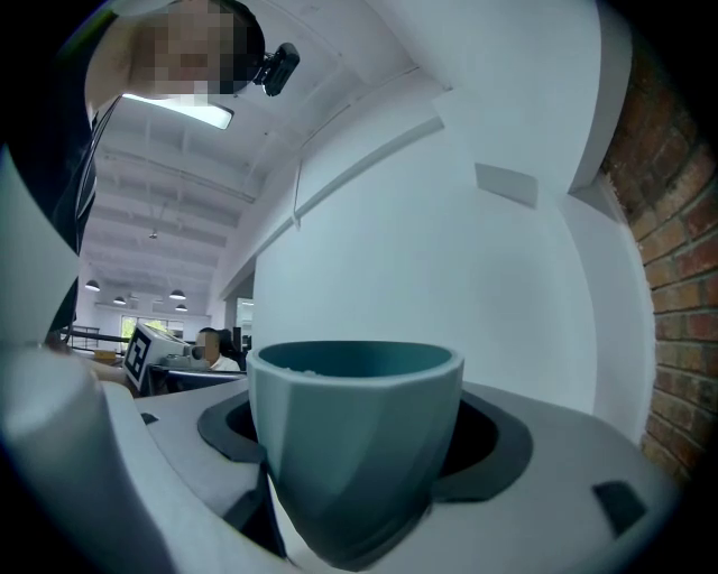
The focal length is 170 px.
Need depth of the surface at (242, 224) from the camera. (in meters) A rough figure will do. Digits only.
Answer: 2.8
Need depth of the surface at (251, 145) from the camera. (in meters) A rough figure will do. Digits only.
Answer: 1.6
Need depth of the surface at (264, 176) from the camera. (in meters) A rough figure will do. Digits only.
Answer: 2.2
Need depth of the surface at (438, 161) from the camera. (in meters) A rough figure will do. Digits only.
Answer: 0.7
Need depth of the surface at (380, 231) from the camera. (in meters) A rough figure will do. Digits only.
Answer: 0.8
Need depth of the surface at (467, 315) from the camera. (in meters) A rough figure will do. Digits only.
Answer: 0.5
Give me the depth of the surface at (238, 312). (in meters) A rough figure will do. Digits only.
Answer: 4.7
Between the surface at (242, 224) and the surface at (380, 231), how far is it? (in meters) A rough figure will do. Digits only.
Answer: 3.2
